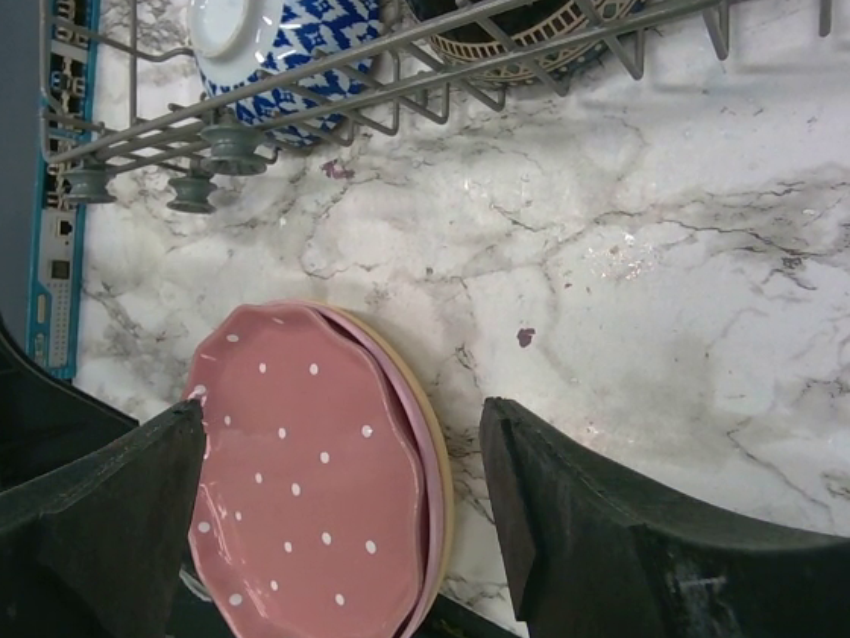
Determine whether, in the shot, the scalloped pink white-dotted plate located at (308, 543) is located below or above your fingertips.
below
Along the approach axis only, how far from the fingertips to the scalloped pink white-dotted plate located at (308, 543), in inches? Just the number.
1.5
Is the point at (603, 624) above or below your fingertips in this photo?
below
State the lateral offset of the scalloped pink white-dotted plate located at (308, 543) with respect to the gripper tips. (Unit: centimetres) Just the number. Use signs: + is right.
-2.6
